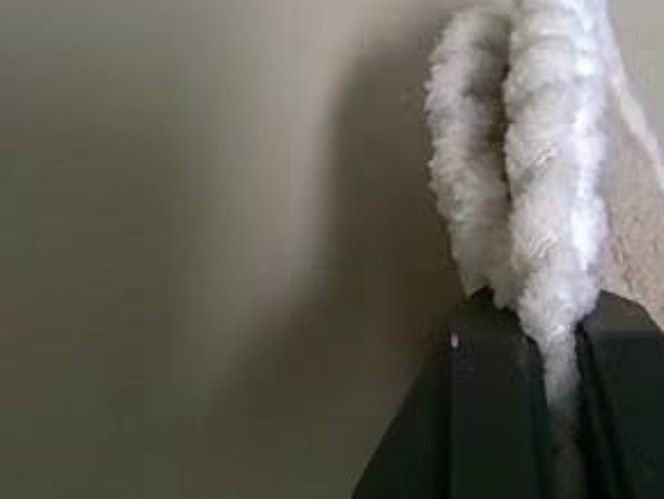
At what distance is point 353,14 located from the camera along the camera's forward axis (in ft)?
0.47

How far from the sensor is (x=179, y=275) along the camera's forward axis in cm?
10.7

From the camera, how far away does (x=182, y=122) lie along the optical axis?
11.5 cm

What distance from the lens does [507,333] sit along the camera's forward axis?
0.08 m

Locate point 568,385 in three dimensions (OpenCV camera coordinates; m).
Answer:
(0.021, 0.012, 0.077)

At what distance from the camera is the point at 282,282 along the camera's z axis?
0.12 m

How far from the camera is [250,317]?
0.369ft

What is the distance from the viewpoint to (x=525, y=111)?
94 mm

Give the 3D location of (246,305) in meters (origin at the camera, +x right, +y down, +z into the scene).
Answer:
(-0.010, 0.007, 0.113)

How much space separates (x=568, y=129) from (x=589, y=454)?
0.04 m

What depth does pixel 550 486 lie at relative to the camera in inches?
2.54

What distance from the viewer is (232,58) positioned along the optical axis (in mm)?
123

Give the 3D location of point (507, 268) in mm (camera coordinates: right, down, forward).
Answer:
(17, 2, 89)
